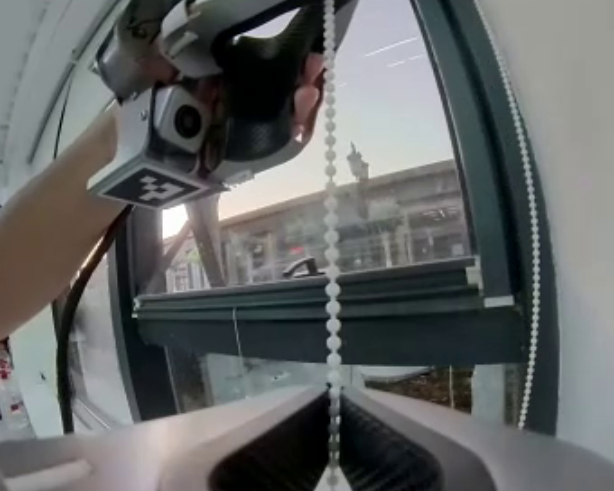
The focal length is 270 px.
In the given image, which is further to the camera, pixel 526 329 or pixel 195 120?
pixel 526 329

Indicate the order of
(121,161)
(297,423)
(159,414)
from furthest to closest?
(159,414) > (121,161) > (297,423)

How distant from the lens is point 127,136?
0.427 feet

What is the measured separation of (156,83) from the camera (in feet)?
0.427

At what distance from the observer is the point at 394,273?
331mm

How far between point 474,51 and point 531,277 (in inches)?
10.68

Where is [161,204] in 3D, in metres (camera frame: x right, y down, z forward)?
(-0.098, -0.027, 0.176)

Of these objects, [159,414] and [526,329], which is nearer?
[526,329]

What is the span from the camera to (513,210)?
0.242 metres

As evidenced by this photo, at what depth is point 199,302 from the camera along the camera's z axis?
20.98 inches

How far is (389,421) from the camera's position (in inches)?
2.79

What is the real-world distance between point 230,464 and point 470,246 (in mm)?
318

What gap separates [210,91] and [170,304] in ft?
1.811

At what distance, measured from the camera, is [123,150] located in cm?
13.0

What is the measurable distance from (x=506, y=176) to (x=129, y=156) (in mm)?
328

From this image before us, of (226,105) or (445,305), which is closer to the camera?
(226,105)

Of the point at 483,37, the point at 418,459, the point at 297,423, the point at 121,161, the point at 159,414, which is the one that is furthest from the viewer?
the point at 159,414

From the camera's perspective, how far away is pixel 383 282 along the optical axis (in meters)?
0.337

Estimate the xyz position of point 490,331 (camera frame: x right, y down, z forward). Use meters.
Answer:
(0.212, 0.101, 0.267)

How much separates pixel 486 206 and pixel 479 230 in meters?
0.028

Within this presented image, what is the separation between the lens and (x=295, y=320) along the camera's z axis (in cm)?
41.1

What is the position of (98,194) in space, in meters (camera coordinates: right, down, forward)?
(-0.124, -0.030, 0.143)

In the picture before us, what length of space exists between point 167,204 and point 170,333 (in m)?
0.539
